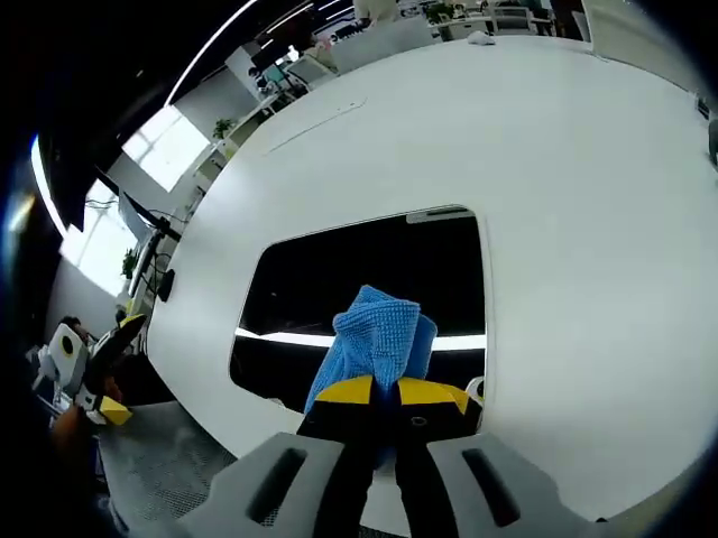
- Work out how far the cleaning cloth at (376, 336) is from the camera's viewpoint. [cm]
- That's 11.0 centimetres.
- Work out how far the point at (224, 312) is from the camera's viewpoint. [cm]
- That's 25.3 centimetres.
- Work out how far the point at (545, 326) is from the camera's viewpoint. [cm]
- That's 10.4 centimetres.
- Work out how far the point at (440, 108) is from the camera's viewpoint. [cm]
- That's 26.3 centimetres.
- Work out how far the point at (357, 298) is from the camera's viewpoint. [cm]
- That's 14.2 centimetres.
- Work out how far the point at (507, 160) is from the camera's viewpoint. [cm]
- That's 16.9 centimetres.
